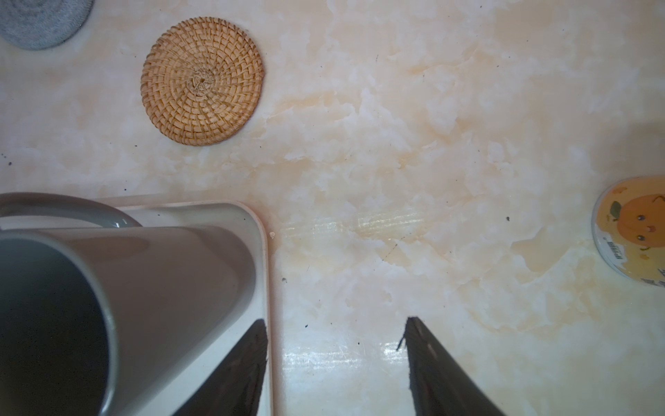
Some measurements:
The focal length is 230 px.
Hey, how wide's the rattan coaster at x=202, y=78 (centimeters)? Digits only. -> 10.8
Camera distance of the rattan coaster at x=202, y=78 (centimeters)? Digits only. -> 20.2
